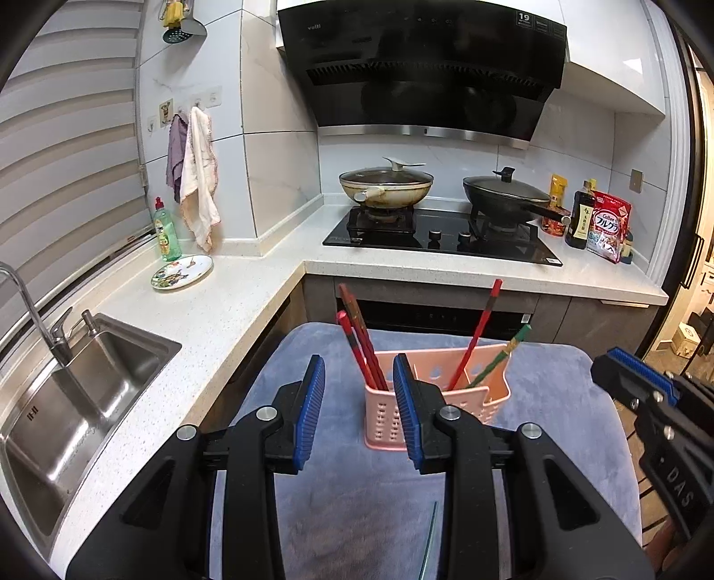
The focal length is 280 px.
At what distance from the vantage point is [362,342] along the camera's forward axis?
0.978 feet

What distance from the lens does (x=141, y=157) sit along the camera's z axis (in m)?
0.654

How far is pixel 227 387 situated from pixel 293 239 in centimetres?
56.2

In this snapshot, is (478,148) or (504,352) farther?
(478,148)

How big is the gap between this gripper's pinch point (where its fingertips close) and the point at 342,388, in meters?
0.339

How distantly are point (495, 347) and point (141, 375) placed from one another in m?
0.632

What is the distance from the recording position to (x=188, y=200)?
0.644 meters

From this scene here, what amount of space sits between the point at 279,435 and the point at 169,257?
942mm

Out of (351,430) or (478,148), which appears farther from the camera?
(478,148)

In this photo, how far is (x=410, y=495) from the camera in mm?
280

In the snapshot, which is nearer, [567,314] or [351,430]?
[351,430]

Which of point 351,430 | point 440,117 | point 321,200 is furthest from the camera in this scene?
point 321,200

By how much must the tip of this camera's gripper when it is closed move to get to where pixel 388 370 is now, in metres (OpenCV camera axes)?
(0.039, 0.067, 0.201)

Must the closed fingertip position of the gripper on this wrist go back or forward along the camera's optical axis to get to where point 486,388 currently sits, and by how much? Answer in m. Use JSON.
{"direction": "forward", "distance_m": 0.134}

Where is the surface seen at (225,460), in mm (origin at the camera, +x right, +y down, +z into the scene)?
(-38, 49, 61)

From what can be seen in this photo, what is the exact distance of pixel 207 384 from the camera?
371 mm

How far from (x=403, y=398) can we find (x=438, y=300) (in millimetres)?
669

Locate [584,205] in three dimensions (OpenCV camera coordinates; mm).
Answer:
(847, -314, 729)

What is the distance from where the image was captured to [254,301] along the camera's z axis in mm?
572

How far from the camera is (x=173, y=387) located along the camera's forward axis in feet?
1.171

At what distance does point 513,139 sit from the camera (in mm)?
861

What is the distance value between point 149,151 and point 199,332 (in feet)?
2.311

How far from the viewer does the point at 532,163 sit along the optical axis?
0.942m

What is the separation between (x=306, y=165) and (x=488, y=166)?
0.776 meters

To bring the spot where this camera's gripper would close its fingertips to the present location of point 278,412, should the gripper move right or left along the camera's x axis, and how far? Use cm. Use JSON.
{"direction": "left", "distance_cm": 2.5}

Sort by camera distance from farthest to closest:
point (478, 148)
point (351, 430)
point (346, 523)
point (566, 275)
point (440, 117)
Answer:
1. point (478, 148)
2. point (440, 117)
3. point (566, 275)
4. point (351, 430)
5. point (346, 523)

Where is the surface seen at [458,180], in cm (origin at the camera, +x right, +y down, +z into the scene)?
(43.7, -47.6, 107.6)
